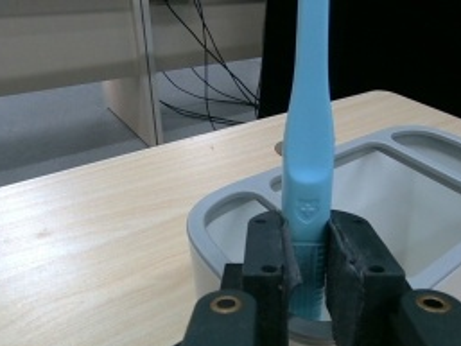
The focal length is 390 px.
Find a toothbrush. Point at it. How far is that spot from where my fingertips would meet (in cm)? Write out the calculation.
Where the fingertips would meet: at (307, 241), depth ≈ 11.4 cm
Toothbrush: at (309, 133), depth ≈ 9.3 cm
Forward = object depth − fingertip depth = 9.3 − 11.4 = -2.1 cm
Right of the fingertips ≈ -0.1 cm
Down from the fingertips ≈ -2.7 cm
Straight-line distance = √(forward² + right² + down²) = √((-2.1)² + (-0.1)² + (-2.7)²) = 3.4 cm
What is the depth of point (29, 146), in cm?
174.1
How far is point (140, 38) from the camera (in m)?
1.48
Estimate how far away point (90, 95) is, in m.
2.24
